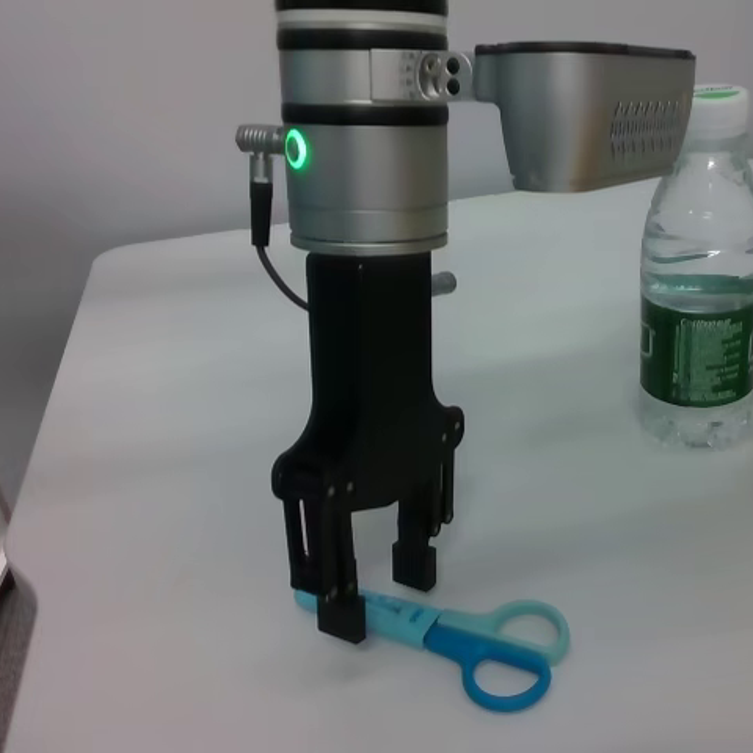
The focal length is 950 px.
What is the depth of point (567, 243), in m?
0.757
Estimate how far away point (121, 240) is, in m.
0.806
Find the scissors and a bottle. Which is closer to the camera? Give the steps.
Scissors: pixel (468, 639), depth: about 39.1 cm
Bottle: pixel (705, 231), depth: about 44.7 cm
Depths: 39.1 < 44.7
Closer: scissors
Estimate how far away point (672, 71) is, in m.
0.349
